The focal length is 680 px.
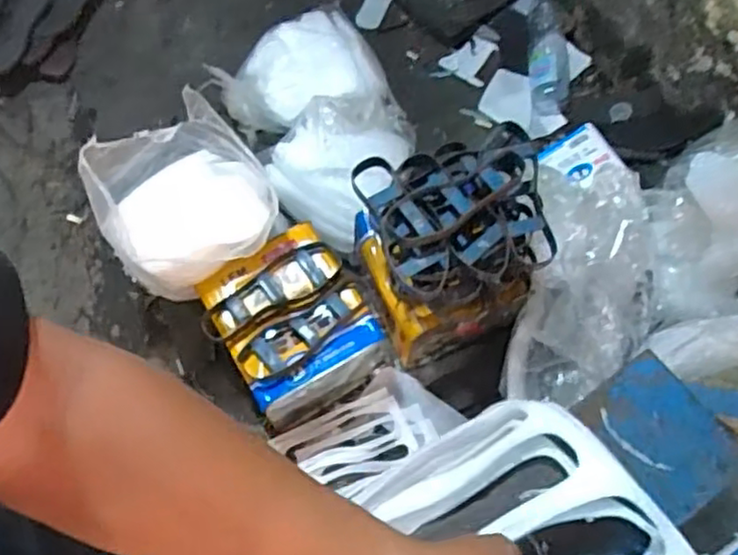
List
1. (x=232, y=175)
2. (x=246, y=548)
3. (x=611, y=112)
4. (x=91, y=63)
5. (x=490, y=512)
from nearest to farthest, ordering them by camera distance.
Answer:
(x=246, y=548), (x=490, y=512), (x=232, y=175), (x=611, y=112), (x=91, y=63)

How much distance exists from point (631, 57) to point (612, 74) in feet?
0.207

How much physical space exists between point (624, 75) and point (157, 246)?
107.1 cm

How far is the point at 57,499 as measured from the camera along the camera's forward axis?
32.1 cm

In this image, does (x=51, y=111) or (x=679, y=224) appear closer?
(x=679, y=224)

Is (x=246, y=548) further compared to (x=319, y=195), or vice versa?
(x=319, y=195)

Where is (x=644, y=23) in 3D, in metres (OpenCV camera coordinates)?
(0.566, -0.522, 1.398)

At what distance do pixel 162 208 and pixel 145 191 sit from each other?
44 millimetres

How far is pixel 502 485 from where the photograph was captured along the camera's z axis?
1.762ft

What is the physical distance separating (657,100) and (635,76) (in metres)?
0.075

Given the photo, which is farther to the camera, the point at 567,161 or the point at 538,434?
the point at 567,161

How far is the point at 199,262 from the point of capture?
3.310 feet

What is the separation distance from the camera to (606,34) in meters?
1.498

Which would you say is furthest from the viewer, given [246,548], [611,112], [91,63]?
[91,63]

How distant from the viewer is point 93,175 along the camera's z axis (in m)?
0.985

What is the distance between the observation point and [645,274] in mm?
1139

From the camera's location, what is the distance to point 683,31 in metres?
1.321

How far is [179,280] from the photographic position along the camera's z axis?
3.535 ft

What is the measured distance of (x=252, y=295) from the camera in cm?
113.7

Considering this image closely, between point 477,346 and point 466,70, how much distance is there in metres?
0.697

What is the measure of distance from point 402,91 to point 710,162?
73.7cm

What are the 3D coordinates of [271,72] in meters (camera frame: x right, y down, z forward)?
(-0.214, -0.450, 1.480)

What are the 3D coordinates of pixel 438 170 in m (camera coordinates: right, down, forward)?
(0.110, -0.170, 1.070)
